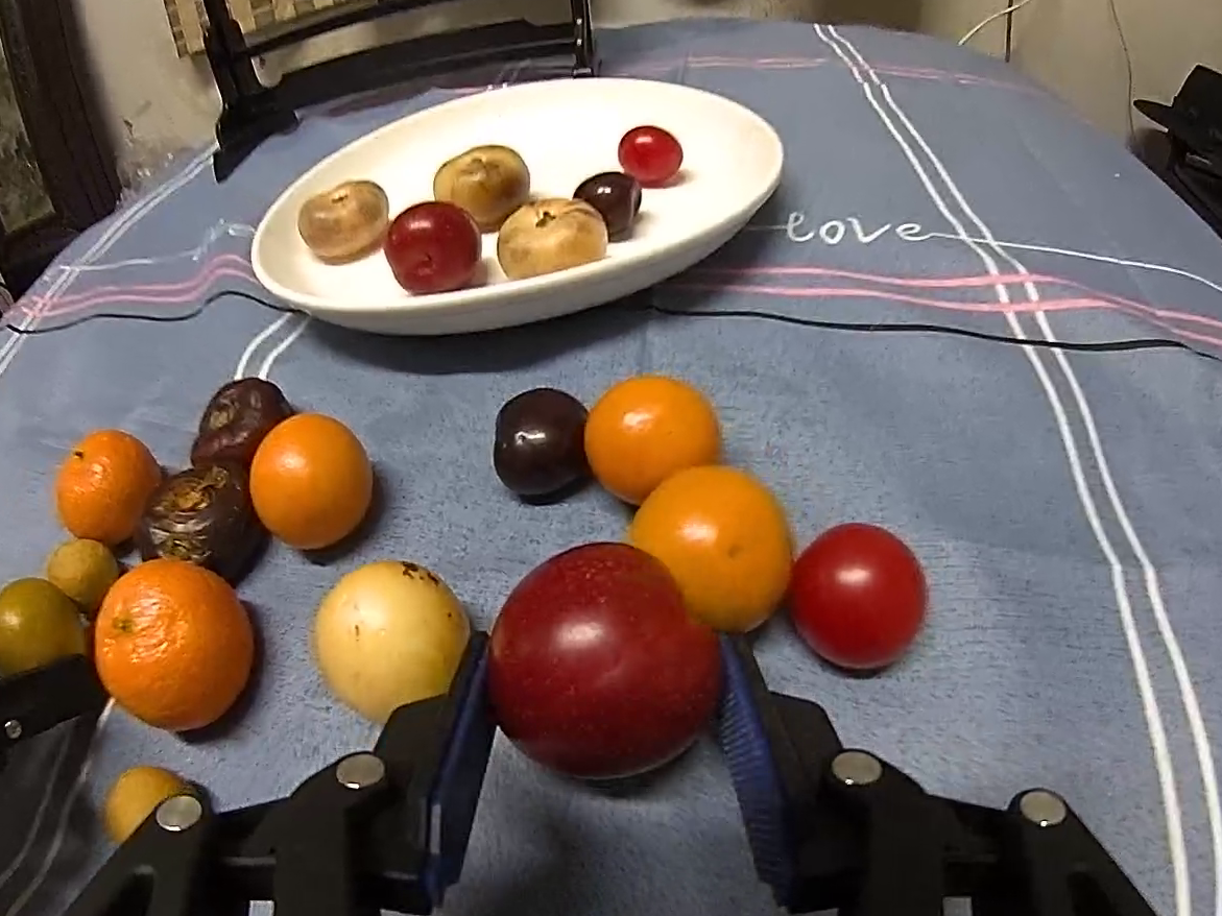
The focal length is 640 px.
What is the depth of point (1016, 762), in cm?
11.6
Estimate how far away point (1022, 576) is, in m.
0.147
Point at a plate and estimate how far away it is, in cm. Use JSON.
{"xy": [565, 127], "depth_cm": 34.9}
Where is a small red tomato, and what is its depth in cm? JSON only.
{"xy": [860, 588], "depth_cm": 12.7}
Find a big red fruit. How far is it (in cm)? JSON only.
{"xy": [599, 664], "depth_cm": 9.9}
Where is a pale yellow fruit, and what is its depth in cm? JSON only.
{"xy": [390, 631], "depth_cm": 12.3}
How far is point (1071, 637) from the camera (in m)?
0.133
